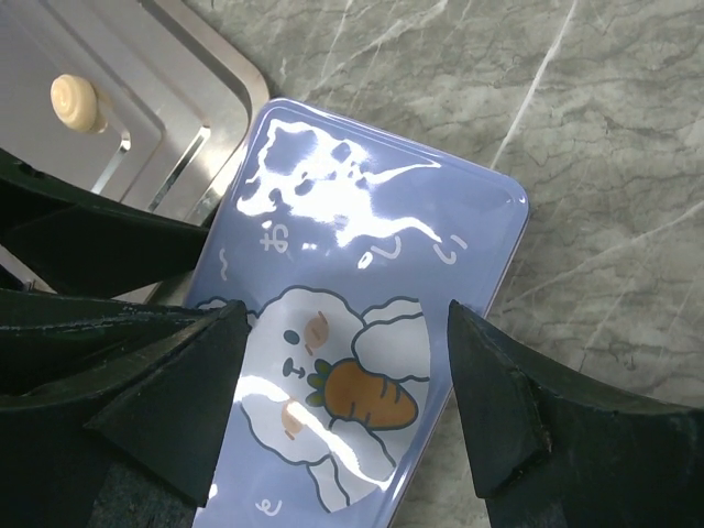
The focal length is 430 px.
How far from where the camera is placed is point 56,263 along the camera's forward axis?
0.590ft

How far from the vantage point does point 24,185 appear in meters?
0.157

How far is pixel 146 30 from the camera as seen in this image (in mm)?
272

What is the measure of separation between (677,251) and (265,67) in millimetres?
223

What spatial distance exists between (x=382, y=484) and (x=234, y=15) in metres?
0.258

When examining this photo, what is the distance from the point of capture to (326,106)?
0.231 metres

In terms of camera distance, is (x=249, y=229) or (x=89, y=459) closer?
(x=89, y=459)

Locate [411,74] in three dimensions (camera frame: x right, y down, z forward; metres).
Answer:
(0.026, -0.094, 0.216)

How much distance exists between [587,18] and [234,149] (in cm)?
18.8

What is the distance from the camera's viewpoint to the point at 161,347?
0.336ft

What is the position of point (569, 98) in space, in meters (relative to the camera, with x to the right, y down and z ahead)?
(0.093, -0.073, 0.192)

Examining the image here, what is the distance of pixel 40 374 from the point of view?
5.62 inches

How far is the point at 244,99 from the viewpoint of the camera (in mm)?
243

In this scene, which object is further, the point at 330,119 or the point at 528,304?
the point at 528,304

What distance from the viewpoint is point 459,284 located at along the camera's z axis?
0.503 feet

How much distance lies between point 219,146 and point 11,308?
0.502ft

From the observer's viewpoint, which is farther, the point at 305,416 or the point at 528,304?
the point at 528,304

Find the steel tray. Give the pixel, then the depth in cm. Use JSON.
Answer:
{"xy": [165, 67], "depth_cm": 26.7}
